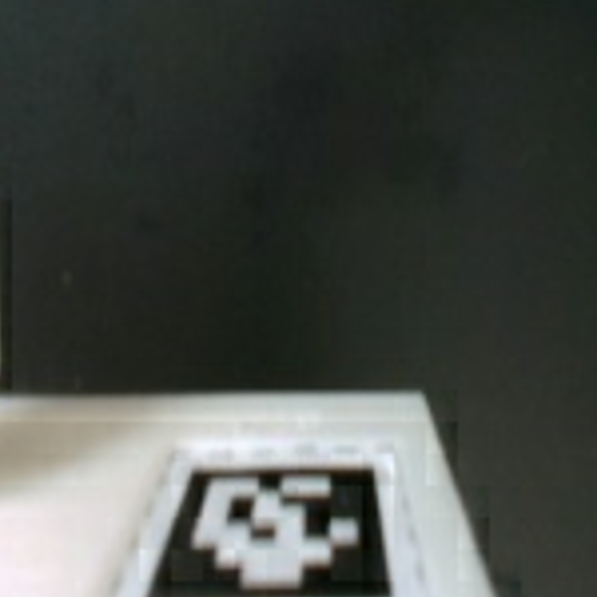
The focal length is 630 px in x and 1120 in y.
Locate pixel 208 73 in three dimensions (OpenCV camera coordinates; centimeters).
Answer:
(-1.7, -2.4, 12.3)

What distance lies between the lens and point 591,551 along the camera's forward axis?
134 millimetres

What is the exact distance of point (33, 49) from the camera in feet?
0.405

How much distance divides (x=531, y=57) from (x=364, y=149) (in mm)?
34

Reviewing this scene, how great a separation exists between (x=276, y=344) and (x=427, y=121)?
4.0 centimetres

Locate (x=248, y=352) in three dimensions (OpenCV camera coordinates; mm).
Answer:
(-10, 6, 131)

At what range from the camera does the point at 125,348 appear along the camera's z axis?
0.432 feet

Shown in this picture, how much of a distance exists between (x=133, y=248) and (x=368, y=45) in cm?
5.2

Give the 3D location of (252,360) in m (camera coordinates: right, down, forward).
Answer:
(-0.009, 0.007, 0.131)

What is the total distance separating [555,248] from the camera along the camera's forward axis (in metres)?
0.124

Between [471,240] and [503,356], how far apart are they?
16 mm

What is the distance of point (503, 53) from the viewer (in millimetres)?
119

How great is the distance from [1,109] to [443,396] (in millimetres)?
93

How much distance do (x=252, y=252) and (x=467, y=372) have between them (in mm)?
47

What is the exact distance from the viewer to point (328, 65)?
0.398 feet

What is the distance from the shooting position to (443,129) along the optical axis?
0.400 ft

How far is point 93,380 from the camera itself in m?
0.133

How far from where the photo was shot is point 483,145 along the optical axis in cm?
12.2
